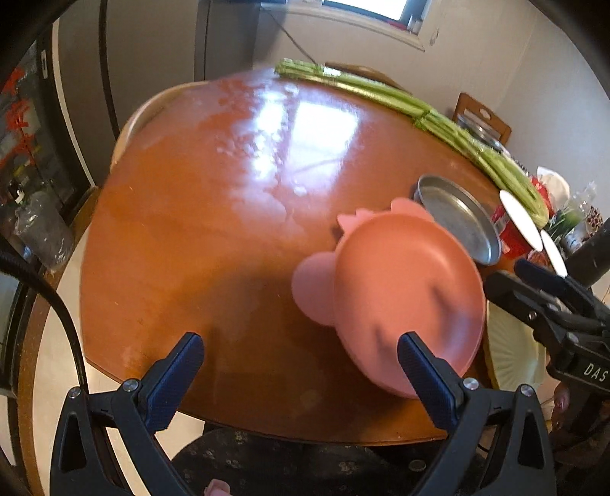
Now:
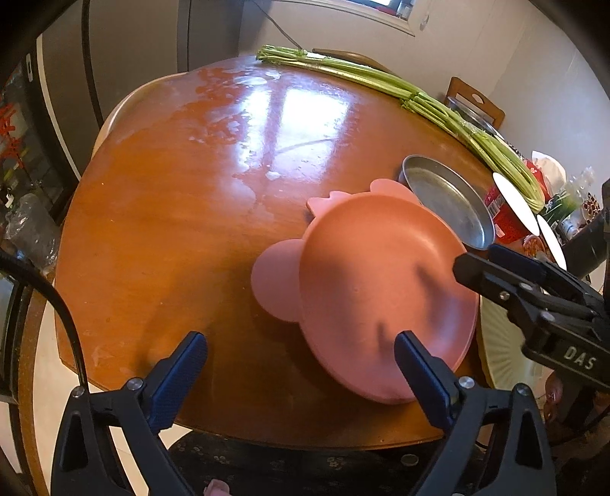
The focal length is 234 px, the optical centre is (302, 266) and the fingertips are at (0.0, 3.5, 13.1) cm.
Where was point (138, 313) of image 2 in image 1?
[172, 316]
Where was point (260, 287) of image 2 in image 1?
[301, 295]
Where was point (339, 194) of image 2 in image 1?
[364, 212]
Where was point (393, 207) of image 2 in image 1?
[412, 226]
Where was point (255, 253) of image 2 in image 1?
[289, 263]
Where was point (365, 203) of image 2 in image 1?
[388, 221]
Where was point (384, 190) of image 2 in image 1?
[404, 209]
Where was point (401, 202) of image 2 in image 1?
[419, 221]
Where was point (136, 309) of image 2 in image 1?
[169, 312]
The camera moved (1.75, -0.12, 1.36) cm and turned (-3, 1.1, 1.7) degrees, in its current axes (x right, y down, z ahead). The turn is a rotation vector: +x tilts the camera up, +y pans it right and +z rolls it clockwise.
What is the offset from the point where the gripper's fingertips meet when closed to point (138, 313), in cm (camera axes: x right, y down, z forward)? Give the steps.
In image 1: (172, 316)
Lens distortion: too large to triangulate
Depth ~ 11.9 cm
Right of the camera ~ -10.4 cm
Down from the camera ~ 3.0 cm
From the fingertips = (right, down, depth) - fingertips = (-10.4, 3.0, 11.9) - (0.0, 3.5, 13.1) = (-10.4, -0.5, -1.2) cm
Between the fingers? no
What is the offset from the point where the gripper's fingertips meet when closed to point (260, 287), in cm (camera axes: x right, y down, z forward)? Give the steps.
In image 1: (301, 295)
Lens distortion: small
Without the rotation = (301, 295) rotated by (3, -1.1, -1.7) degrees = (297, 283)
Parallax in x = 297 - 260 = 37 px
Pixels from centre = 297 - 302 = -5 px
Depth = (focal length * move right - pixels from centre * move ahead) / parallax = (234 * 1.75 - (-5) * 1.36) / 37 = (409.5 - (-6.8)) / 37 = 416.3 / 37 = 11.3 cm
Right of the camera = (x - centre x) * depth / focal length = (260 - 302) * 11.3 / 234 = -2.0 cm
Down from the camera = (y - centre y) * depth / focal length = (287 - 266) * 11.3 / 234 = 1.0 cm
From the fingertips = (right, down, depth) - fingertips = (-2.0, 1.0, 11.3) - (0.0, 3.5, 13.1) = (-2.0, -2.5, -1.8) cm
Between the fingers? no
